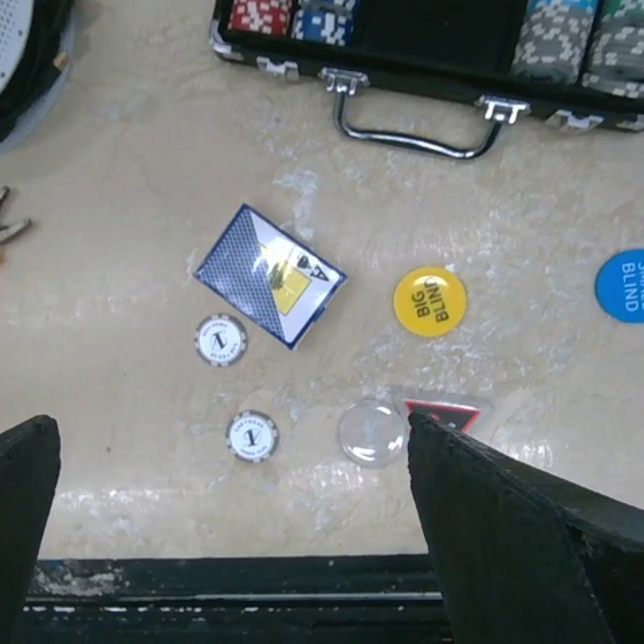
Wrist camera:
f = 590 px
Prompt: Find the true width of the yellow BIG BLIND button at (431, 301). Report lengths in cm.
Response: About 5 centimeters across.

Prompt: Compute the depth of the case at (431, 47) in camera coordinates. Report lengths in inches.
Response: It's about 15 inches away.

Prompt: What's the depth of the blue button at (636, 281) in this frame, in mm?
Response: Somewhere near 391 millimeters.

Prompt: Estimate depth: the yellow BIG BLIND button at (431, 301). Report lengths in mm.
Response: It's 414 millimeters away.

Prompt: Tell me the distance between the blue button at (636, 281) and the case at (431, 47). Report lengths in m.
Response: Looks like 0.21 meters.

